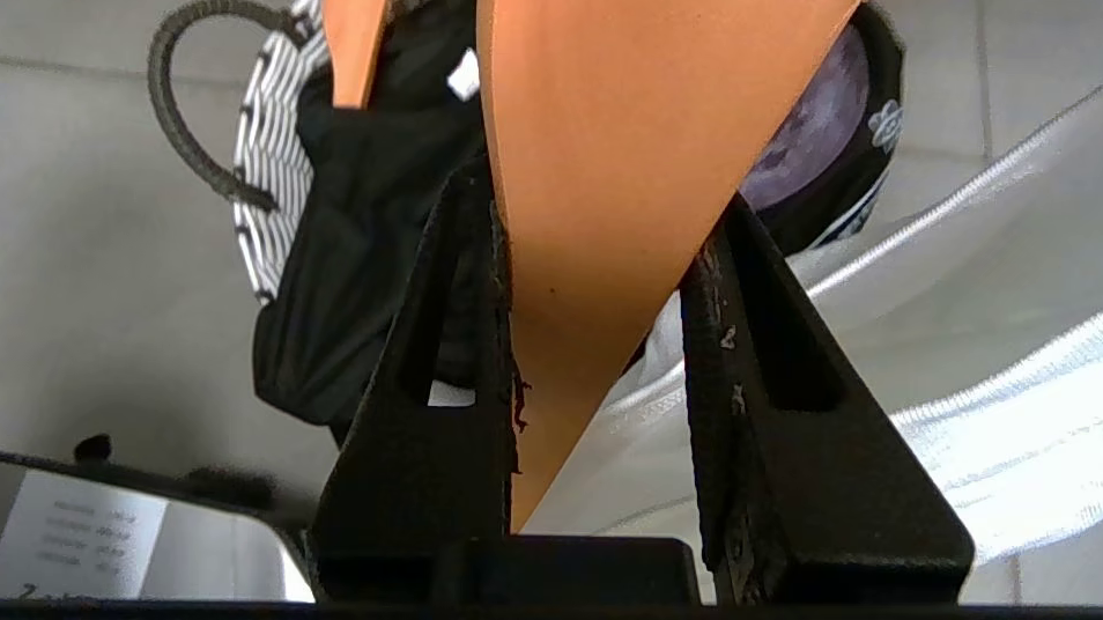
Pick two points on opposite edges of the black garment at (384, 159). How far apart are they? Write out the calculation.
True span ≈ 25.5 cm
Opposite edges: (335, 423), (413, 11)
Span in pixels = √((413 − 335)² + (423 − 11)²) = 419 px
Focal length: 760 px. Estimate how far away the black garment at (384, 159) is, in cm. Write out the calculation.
Distance = focal length × true span / span in pixels = 760 × 25.5 / 419 = 46.3 cm
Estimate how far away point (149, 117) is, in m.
0.85
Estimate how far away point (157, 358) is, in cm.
75.7
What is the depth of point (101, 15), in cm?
90.1
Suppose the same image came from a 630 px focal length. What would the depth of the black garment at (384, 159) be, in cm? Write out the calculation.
Distance = focal length × true span / span in pixels = 630 × 25.5 / 419 = 38.3 cm
